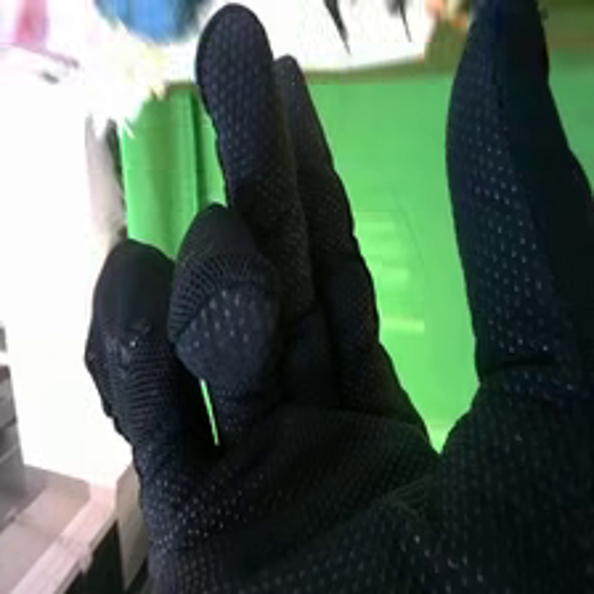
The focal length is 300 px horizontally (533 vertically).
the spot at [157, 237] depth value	97 cm
